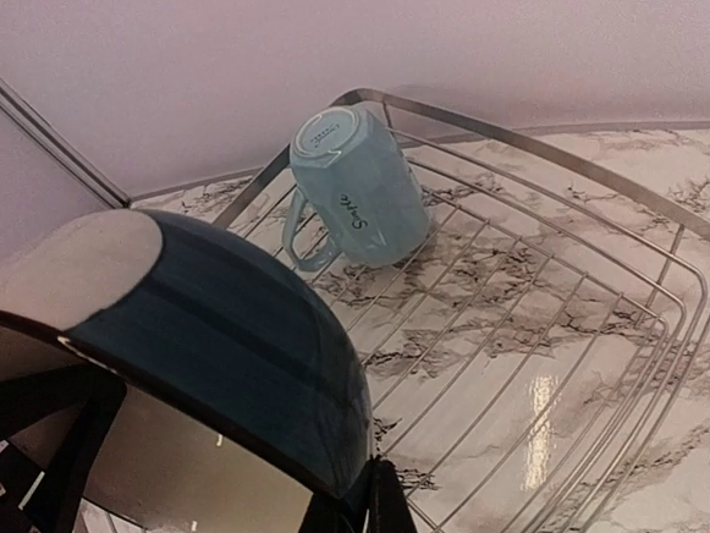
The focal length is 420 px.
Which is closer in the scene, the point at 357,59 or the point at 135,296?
the point at 135,296

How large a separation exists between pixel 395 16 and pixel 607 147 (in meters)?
0.228

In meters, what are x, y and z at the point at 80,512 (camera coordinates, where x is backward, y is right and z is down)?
(-0.351, -0.312, 0.281)

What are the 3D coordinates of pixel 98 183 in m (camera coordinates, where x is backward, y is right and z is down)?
(-0.635, -0.449, -0.147)

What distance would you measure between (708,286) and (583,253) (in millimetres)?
107

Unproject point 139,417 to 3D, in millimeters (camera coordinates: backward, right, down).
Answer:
(-122, -72, 51)

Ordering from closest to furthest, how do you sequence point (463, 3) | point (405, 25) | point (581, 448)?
1. point (581, 448)
2. point (463, 3)
3. point (405, 25)

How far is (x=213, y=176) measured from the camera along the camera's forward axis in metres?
0.579

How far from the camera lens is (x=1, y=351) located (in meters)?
0.083

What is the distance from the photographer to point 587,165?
212 mm

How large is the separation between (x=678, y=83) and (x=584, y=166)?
229 millimetres

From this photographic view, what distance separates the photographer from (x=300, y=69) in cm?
40.1

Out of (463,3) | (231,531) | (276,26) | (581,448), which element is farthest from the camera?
(276,26)

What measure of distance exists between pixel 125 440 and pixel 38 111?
0.651 meters

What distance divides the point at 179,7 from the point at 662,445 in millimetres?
552

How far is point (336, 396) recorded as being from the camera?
0.074 metres

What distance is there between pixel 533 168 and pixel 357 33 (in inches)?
8.06

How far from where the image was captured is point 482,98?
0.385m

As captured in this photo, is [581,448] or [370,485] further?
[581,448]

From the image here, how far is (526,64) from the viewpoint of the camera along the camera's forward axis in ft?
1.112

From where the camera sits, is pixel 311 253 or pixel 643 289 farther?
pixel 311 253

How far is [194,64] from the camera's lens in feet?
1.351

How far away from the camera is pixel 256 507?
0.110 meters
